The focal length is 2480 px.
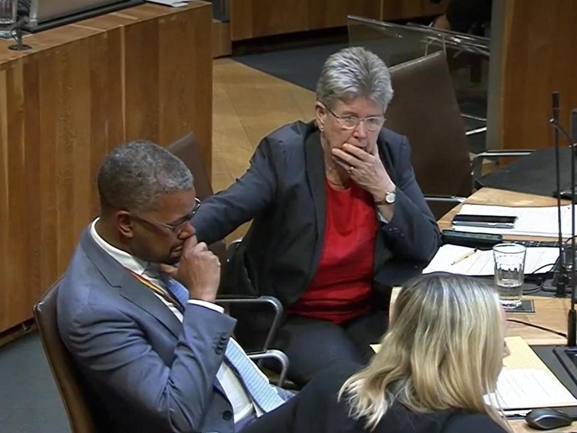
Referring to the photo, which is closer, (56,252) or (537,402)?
(537,402)

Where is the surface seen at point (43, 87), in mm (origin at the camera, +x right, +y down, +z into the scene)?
(-841, -443, 8503)

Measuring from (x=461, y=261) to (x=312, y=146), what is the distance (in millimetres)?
546

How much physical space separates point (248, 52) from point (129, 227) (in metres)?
11.7

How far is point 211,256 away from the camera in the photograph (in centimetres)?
552

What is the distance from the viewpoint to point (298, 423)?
4.39m

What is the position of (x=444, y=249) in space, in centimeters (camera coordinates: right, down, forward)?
(43, 9, 680)

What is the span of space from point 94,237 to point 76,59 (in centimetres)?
355

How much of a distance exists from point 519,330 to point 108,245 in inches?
43.8

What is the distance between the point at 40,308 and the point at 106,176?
1.33 ft

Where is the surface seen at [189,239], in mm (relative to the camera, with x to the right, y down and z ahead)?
(-217, 51, 5456)

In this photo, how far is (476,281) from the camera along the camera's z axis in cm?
441

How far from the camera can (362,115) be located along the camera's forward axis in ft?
21.6

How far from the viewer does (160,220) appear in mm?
5299

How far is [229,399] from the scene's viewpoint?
551 centimetres

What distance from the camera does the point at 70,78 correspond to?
8.75 metres

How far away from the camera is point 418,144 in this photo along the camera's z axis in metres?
8.54

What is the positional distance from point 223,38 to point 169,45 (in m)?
6.89

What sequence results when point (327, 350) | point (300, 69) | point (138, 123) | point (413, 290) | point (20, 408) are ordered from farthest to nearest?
1. point (300, 69)
2. point (138, 123)
3. point (20, 408)
4. point (327, 350)
5. point (413, 290)

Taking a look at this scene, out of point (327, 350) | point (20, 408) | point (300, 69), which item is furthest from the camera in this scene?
point (300, 69)

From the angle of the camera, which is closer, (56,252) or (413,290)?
(413,290)

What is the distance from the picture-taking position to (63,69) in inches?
341

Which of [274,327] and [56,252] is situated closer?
[274,327]
